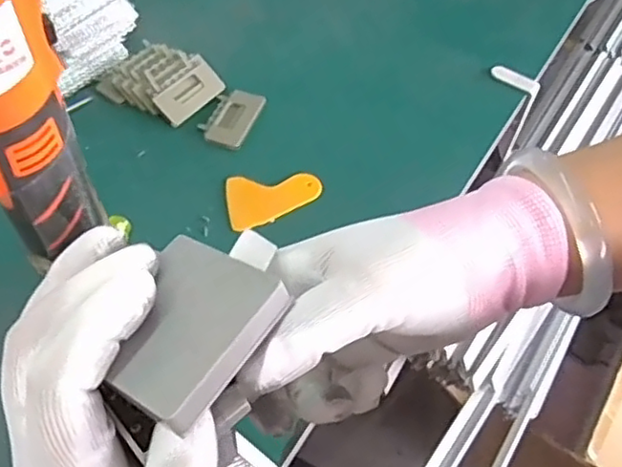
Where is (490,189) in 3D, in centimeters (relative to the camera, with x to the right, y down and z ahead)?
(7.5, -1.8, 26.8)

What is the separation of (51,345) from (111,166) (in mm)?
529

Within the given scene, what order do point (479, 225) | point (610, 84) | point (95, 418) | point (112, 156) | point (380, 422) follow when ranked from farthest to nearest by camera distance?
point (380, 422)
point (610, 84)
point (112, 156)
point (479, 225)
point (95, 418)

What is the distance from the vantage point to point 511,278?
25.0 cm

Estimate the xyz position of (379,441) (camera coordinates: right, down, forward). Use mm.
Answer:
(136, 412, 1276)

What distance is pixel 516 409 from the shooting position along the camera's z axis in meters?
0.73

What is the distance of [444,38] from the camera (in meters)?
0.87

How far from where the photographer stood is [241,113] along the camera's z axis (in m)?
0.75

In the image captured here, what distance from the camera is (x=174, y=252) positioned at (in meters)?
0.24

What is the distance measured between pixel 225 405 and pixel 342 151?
1.766 feet

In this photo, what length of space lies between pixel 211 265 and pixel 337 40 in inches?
26.72

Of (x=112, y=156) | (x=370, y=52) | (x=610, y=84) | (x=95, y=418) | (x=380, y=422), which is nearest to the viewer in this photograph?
(x=95, y=418)

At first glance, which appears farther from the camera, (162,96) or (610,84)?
(610,84)

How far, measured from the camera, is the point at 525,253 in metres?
0.25

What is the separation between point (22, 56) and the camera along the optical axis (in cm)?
19.8

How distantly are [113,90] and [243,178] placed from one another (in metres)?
0.20

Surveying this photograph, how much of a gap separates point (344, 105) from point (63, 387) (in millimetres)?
610

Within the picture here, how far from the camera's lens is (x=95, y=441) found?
8.20 inches

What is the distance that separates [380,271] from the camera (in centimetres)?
22.9

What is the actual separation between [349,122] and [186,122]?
188 mm

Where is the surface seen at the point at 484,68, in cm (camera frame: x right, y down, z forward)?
(22.3, -21.2, 82.5)

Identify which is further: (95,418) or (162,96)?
(162,96)
